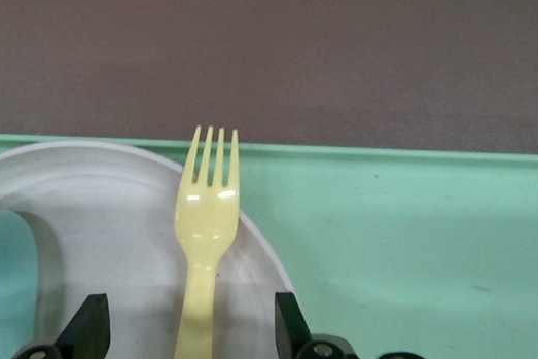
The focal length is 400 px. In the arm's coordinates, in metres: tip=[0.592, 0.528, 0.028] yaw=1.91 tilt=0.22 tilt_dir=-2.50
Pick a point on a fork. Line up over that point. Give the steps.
Fork: at (207, 254)
Going straight down, the gripper lands at: (192, 305)
Error right in the image ≈ 0.007 m
Error up in the image ≈ 0.022 m
Image right, in the arm's axes = (cos(yaw), sin(yaw)) = (cos(1.91), sin(1.91)) = (-0.333, 0.943)
Image up, in the arm's axes = (-sin(yaw), cos(yaw)) = (-0.943, -0.333)
Move = error right × image right + error up × image up = 0.007 × (-0.333, 0.943) + 0.022 × (-0.943, -0.333) = (-0.023, -0.001) m
New position = tip + move = (0.592, 0.528) + (-0.023, -0.001) = (0.569, 0.527) m
Distance to move = √((-0.023)² + (-0.001)²) = 0.023 m
Lined up before the move (within 0.02 m)? 0.023 ≥ 0.02, so no
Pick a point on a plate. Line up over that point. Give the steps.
Plate: at (113, 215)
Going straight down, the gripper lands at: (192, 305)
Error right in the image ≈ -0.040 m
Error up in the image ≈ 0.039 m
Image right, in the arm's axes = (cos(yaw), sin(yaw)) = (cos(1.91), sin(1.91)) = (-0.333, 0.943)
Image up, in the arm's axes = (-sin(yaw), cos(yaw)) = (-0.943, -0.333)
Move = error right × image right + error up × image up = -0.040 × (-0.333, 0.943) + 0.039 × (-0.943, -0.333) = (-0.023, -0.051) m
New position = tip + move = (0.592, 0.528) + (-0.023, -0.051) = (0.569, 0.477) m
Distance to move = √((-0.023)² + (-0.051)²) = 0.056 m
Lined up before the move (within 0.02 m)? 0.056 ≥ 0.02, so no
